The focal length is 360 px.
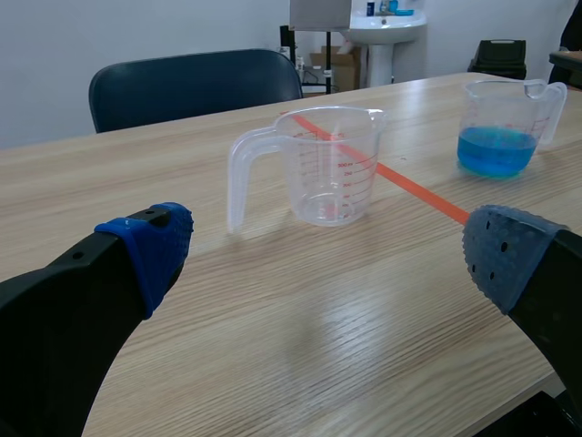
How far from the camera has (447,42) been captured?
252.7 cm

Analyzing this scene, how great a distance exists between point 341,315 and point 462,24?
9.500 feet

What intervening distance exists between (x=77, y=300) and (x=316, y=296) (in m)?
0.197

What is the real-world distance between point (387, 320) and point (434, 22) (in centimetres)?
281.4

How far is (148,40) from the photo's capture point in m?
1.674

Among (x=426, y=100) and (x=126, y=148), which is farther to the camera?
(x=426, y=100)

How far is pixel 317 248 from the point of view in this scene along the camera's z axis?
30.4cm

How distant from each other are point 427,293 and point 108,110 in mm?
662

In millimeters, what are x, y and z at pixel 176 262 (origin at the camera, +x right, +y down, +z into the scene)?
(-35, 11, 108)

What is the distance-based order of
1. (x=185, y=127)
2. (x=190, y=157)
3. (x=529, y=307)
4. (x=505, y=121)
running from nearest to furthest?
(x=529, y=307) → (x=505, y=121) → (x=190, y=157) → (x=185, y=127)

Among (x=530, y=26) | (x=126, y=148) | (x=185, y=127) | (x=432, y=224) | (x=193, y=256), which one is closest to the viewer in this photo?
(x=193, y=256)

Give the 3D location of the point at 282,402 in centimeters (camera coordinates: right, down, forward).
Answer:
(-0.6, 9.6, 19.2)

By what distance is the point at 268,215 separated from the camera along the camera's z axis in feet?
1.149

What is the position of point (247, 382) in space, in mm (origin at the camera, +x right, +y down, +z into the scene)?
(-26, 90, 202)

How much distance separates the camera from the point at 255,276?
0.907 ft

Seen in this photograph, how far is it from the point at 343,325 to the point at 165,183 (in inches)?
11.14

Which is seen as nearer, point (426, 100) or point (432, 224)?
point (432, 224)

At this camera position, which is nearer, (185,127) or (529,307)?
(529,307)

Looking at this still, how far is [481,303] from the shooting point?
24.5 cm

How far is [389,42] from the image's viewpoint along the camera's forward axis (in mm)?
2426

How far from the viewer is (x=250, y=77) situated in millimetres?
793

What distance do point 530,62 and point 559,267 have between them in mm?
3281

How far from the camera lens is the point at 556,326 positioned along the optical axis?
0.081 meters
